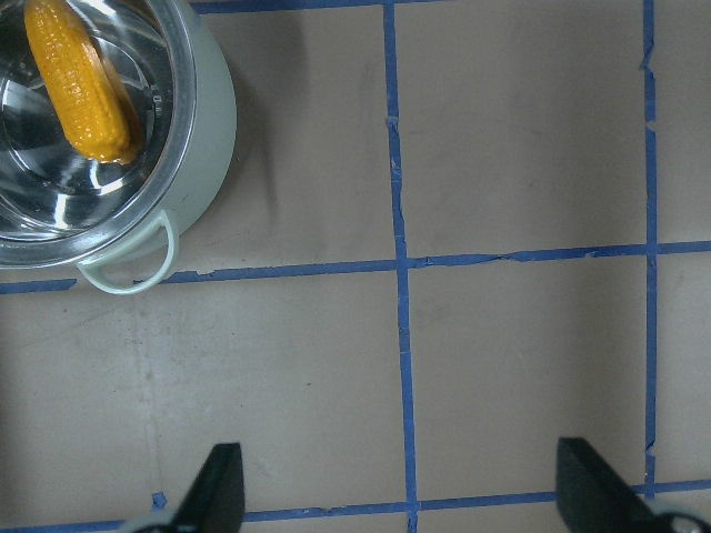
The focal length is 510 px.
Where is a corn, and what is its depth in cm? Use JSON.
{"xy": [83, 83], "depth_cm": 37.3}
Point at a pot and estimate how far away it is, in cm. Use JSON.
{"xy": [207, 144], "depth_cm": 36.2}
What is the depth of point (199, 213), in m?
0.42
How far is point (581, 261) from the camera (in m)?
0.48
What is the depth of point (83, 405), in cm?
48.3
